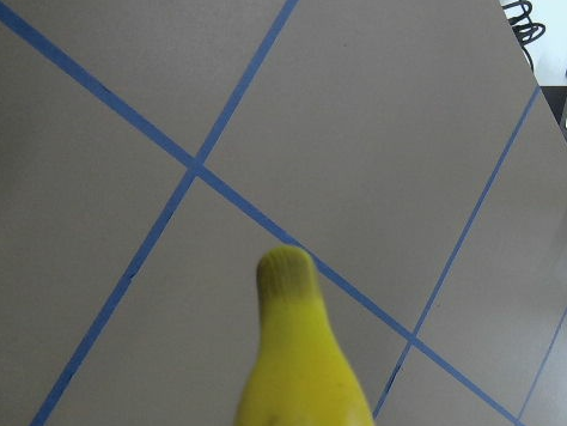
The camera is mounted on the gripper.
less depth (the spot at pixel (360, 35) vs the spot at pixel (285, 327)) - The spot at pixel (285, 327)
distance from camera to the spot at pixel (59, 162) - 38.2 centimeters
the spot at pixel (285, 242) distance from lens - 53.3 centimeters
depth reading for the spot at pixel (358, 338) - 63.3 centimeters
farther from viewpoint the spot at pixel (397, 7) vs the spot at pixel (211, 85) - The spot at pixel (397, 7)
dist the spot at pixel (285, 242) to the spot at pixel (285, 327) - 35.7 centimeters
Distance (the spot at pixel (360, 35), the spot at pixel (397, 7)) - 6.2 centimeters
